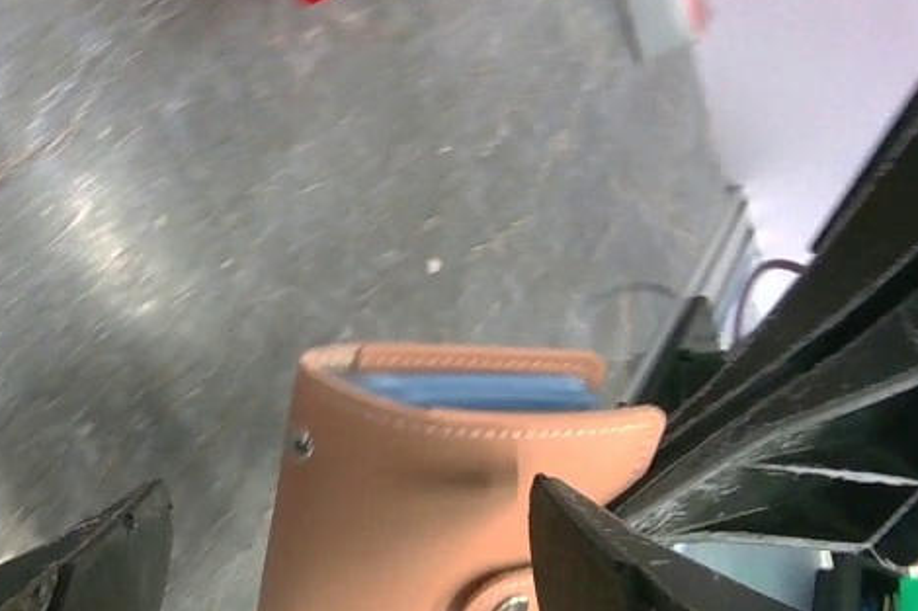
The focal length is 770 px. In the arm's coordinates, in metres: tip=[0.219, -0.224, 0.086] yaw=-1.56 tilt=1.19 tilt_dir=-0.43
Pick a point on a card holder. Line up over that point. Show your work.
Card holder: at (395, 598)
Going straight down, the gripper lands at: (347, 497)
Error right in the image ≈ 0.017 m
Error up in the image ≈ -0.021 m
Image right, in the arm's axes = (cos(yaw), sin(yaw)) = (cos(-1.56), sin(-1.56)) = (0.011, -1.000)
Image up, in the arm's axes = (-sin(yaw), cos(yaw)) = (1.000, 0.011)
Move = error right * image right + error up * image up = 0.017 * (0.011, -1.000) + (-0.021) * (1.000, 0.011) = (-0.021, -0.017) m
Goal = tip + move = (0.219, -0.224) + (-0.021, -0.017) = (0.198, -0.241) m
Length of the move = sqrt((-0.021)^2 + (-0.017)^2) = 0.027 m
Lined up to begin with (within 0.02 m)? 0.027 >= 0.02, so no
